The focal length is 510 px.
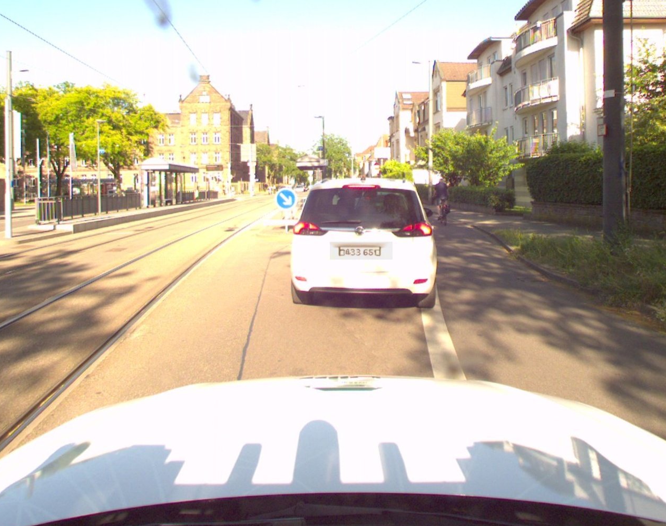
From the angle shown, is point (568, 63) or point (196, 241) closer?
point (196, 241)

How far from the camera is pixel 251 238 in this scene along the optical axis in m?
14.7

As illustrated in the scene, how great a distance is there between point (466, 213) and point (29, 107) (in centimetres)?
4949

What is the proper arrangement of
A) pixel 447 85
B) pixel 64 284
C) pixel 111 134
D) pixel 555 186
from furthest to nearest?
pixel 111 134, pixel 447 85, pixel 555 186, pixel 64 284

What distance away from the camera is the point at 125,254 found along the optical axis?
1194cm

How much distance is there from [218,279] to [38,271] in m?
3.93

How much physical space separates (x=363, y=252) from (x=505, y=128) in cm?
3079

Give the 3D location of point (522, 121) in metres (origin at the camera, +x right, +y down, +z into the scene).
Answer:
(11.19, -8.20, 29.11)

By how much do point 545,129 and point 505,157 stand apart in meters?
2.60

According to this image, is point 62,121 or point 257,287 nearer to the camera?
point 257,287

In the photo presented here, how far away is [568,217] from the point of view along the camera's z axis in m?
16.4

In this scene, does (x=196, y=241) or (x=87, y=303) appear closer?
(x=87, y=303)

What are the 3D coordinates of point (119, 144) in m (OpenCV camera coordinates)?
(-21.60, -11.92, 50.42)

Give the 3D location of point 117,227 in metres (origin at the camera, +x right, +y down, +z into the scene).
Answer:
(-8.46, -1.44, 20.08)

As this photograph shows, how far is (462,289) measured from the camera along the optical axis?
301 inches

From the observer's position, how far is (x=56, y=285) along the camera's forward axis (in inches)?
330

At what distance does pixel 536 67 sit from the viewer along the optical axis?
27006 mm

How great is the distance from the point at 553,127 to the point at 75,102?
48494 millimetres

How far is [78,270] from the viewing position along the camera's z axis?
980cm

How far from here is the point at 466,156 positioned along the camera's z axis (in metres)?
28.7

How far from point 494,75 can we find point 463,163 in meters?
8.26

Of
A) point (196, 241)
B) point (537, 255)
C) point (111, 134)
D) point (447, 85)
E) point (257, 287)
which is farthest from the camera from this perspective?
point (111, 134)

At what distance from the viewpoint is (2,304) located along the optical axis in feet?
23.1
